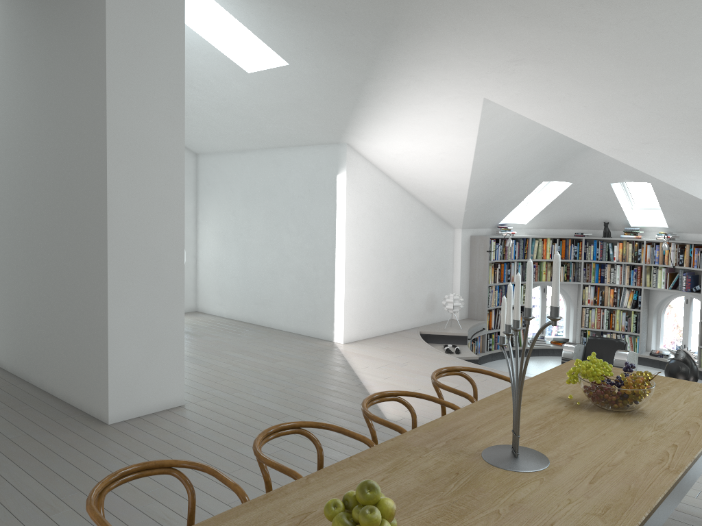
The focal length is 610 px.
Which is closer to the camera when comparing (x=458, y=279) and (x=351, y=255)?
(x=351, y=255)

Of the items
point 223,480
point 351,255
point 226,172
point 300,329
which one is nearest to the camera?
point 223,480

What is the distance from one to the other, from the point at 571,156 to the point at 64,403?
7.02 meters

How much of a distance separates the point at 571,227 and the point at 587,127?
16.5 feet

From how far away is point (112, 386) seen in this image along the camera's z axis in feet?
16.1

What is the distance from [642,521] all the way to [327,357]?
213 inches

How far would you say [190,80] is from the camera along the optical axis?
738cm

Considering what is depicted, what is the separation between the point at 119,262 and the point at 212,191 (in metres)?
4.98

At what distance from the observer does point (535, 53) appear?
16.2 feet

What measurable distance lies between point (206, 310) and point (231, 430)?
5.37 meters

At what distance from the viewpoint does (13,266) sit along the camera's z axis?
6195mm

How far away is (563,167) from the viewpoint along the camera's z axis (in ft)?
29.2

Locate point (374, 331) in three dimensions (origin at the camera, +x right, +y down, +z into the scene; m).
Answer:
(0.33, 1.21, 8.43)

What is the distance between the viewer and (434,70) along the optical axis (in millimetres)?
5629

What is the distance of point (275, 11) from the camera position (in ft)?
17.9

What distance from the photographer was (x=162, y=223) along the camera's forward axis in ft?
17.0

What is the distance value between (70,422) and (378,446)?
3.44 meters

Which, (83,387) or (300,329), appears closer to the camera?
(83,387)

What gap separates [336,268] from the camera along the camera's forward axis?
26.2 ft

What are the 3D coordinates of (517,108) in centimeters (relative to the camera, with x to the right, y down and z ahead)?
(160, -131, 583)

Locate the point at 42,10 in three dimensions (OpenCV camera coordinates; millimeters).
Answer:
(-2787, -2120, 5495)

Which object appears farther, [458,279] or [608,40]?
[458,279]

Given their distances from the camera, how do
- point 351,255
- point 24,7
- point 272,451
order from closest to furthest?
point 272,451 → point 24,7 → point 351,255
